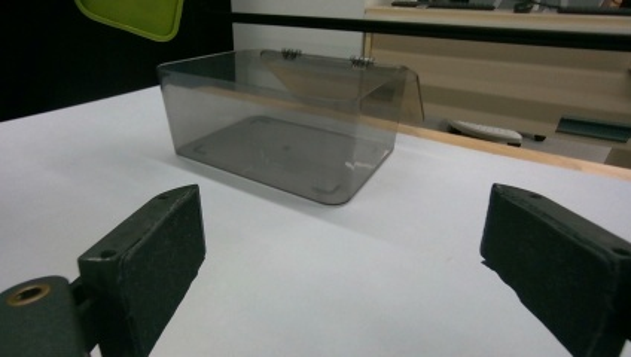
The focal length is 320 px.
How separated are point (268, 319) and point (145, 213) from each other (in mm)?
136

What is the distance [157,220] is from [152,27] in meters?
0.268

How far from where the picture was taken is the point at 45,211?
0.272m

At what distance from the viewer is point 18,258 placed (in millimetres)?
225

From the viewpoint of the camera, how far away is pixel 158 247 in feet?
0.236

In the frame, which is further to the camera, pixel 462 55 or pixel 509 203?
pixel 462 55

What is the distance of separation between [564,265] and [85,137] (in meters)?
0.490

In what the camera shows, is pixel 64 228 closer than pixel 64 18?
Yes

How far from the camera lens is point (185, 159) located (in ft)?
1.196

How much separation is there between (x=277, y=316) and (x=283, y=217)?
9.6 centimetres

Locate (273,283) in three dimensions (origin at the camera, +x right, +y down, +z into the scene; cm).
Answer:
(-2.7, 6.9, 21.3)

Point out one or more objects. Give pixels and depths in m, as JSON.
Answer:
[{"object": "case", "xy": [267, 148], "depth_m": 0.293}, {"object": "box", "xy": [287, 124], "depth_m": 0.268}]

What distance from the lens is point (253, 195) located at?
0.303 m

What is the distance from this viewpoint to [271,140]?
28.6 centimetres

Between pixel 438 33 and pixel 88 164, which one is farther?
pixel 438 33

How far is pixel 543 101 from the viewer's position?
1186mm

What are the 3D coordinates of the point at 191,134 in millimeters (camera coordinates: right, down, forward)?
(-130, -47, 342)

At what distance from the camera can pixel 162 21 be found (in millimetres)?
277
